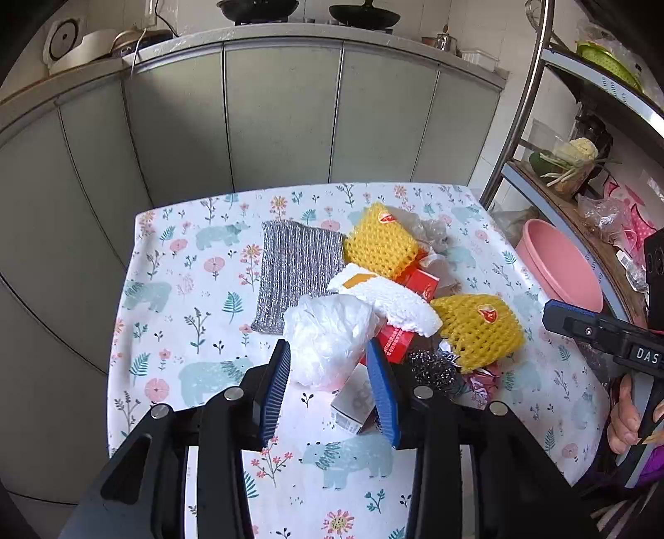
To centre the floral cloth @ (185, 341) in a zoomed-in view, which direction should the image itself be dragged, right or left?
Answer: right
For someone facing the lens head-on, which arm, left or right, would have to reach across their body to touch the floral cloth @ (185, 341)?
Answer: left
